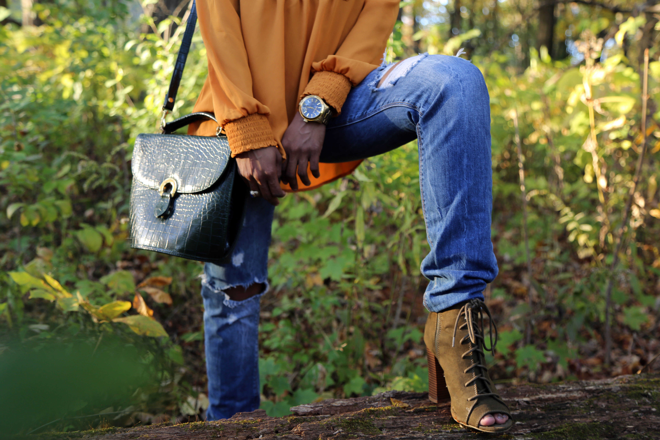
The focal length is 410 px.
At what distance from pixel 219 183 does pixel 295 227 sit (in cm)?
115

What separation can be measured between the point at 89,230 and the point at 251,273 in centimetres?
157

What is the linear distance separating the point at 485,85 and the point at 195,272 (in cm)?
210

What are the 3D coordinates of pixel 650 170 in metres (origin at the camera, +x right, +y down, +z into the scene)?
(2.53, -0.39, 3.24)

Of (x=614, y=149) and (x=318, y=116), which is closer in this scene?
(x=318, y=116)

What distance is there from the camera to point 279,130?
49.4 inches

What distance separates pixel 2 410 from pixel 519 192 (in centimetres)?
452

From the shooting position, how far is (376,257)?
2748 mm

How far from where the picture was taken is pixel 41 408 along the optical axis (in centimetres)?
51

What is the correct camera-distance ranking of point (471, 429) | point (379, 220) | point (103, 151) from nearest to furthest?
point (471, 429)
point (379, 220)
point (103, 151)

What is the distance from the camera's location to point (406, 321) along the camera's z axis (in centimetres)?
233

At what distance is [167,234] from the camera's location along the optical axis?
133 cm

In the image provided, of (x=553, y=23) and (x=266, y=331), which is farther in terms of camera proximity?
(x=553, y=23)

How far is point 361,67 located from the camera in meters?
1.26

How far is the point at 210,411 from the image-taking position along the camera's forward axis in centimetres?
156

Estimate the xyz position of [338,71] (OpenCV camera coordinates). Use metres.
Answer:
(0.02, -0.45, 1.24)

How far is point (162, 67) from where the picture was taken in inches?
101

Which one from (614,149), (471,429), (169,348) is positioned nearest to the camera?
(471,429)

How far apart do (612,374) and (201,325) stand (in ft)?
8.34

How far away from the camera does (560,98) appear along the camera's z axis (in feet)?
13.1

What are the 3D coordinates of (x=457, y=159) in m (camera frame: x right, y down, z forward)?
(0.34, -0.16, 1.10)

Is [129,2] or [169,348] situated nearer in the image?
[169,348]

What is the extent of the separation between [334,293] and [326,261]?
1.15 feet
